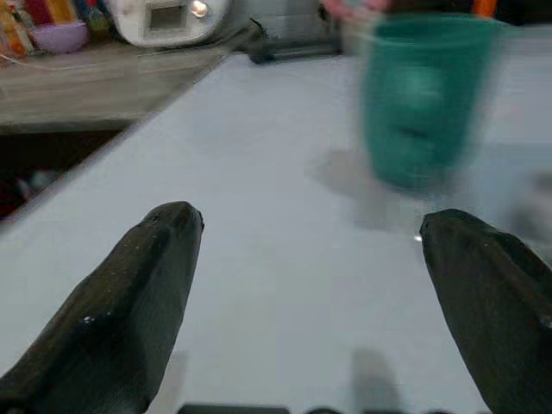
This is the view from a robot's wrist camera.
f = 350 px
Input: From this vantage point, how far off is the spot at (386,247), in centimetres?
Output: ~20.5 cm
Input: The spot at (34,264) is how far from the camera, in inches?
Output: ~8.5 in
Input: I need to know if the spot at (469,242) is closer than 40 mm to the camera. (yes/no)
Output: no
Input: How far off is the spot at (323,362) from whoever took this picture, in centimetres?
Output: ~15.0 cm
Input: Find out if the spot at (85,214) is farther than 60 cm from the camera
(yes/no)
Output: no
